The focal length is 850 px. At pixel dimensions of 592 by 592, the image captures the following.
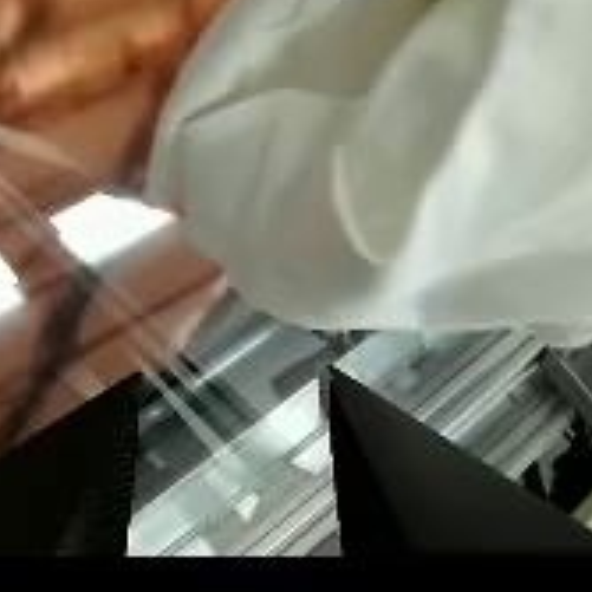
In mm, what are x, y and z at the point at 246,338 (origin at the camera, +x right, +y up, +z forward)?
(-18, -16, 316)

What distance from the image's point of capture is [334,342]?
361mm

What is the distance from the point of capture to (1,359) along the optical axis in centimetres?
23.8

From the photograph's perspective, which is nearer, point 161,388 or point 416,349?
point 161,388

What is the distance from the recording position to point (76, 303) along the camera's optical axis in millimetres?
247

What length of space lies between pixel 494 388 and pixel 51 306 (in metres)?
0.30

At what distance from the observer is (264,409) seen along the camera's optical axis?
0.35m

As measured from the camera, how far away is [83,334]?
256mm

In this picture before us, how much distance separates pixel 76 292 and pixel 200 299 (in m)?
0.05

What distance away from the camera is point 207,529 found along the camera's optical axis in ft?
1.21

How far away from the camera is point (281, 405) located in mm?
359

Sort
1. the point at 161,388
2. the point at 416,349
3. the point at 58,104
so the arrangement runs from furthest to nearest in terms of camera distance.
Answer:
the point at 416,349 → the point at 161,388 → the point at 58,104

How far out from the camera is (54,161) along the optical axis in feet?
0.71

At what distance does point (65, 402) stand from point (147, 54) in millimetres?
112

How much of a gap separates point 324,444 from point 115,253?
0.19 m

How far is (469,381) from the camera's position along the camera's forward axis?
1.564ft

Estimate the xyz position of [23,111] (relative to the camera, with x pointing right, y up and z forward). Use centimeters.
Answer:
(-6.6, 4.5, 20.1)

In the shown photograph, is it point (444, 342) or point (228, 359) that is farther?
point (444, 342)

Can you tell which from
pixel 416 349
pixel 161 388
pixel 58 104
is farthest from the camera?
pixel 416 349

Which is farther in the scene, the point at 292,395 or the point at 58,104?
the point at 292,395

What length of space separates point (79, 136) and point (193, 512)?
18.9 centimetres

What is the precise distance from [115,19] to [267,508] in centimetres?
25.9

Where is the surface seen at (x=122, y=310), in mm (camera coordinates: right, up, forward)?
(-54, -4, 262)
